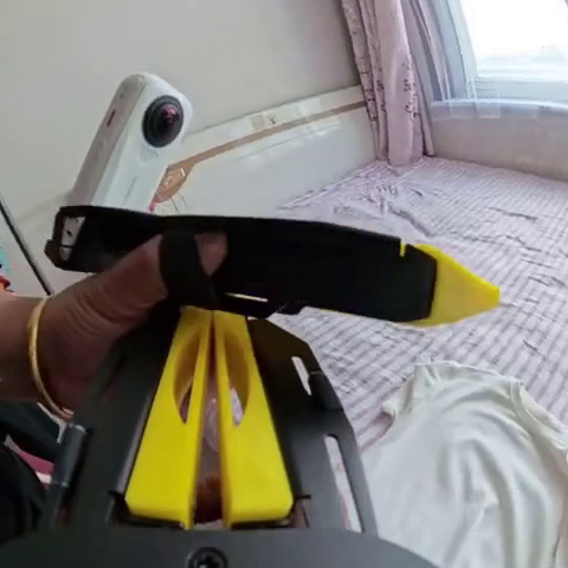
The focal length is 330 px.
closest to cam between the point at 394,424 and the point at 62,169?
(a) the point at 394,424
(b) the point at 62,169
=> a
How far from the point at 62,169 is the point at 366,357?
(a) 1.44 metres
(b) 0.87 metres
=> a
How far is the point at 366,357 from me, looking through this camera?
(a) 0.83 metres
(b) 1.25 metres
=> a
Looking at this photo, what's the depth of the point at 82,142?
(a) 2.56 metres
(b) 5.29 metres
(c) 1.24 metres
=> c
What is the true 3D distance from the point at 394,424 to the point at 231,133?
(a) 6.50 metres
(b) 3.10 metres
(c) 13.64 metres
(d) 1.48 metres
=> d
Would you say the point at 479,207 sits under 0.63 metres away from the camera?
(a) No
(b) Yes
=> a
